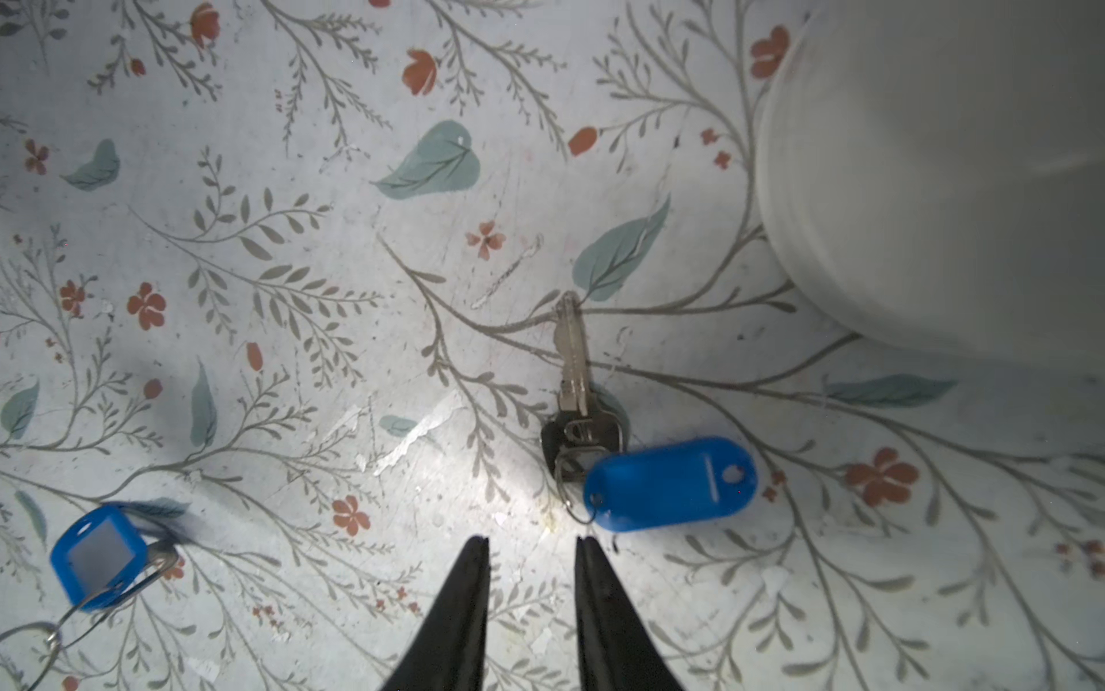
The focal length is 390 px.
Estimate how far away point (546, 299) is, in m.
0.12
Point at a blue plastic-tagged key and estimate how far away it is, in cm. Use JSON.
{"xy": [692, 481], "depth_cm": 11.0}
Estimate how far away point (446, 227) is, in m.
0.12
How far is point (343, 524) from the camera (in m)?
0.14
